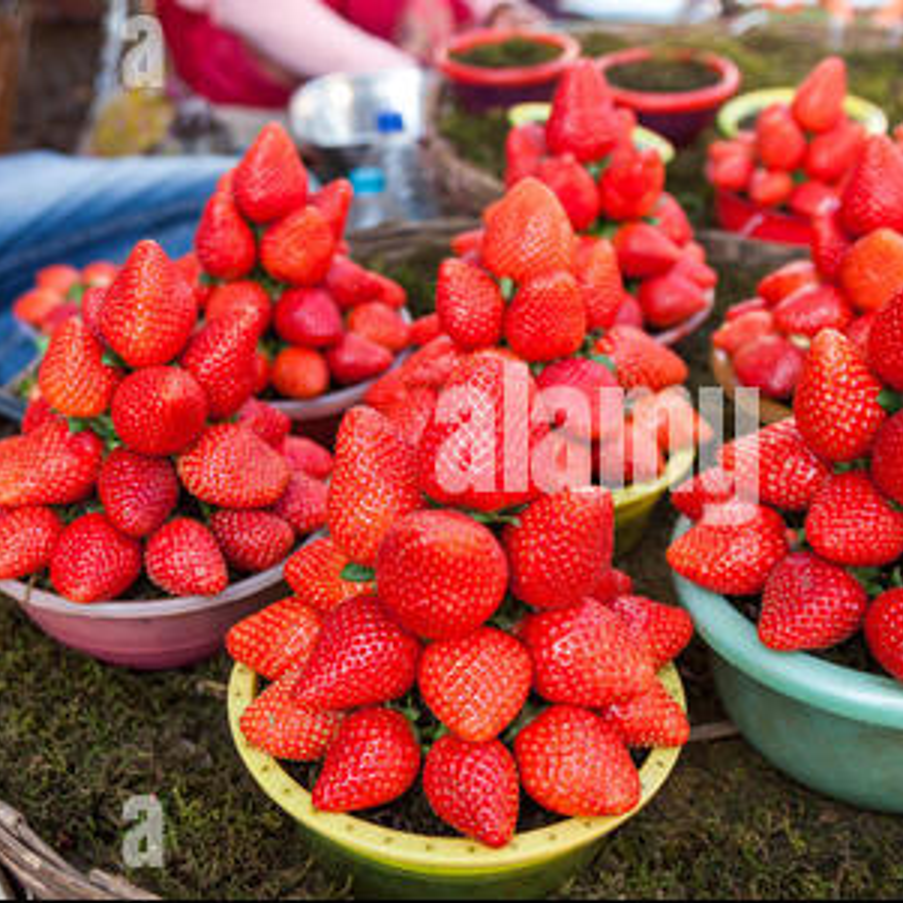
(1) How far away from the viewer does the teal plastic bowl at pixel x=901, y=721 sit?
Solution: Close to 54.1 cm.
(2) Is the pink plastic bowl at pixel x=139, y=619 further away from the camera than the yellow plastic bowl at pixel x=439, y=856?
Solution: yes
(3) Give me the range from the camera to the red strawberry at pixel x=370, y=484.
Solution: Roughly 51.7 cm.
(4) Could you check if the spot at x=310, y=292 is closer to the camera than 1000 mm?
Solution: yes
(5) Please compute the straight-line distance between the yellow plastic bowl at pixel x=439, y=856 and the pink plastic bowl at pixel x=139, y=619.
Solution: The distance is about 17.5 cm.
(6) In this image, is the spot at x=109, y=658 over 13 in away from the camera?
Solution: yes
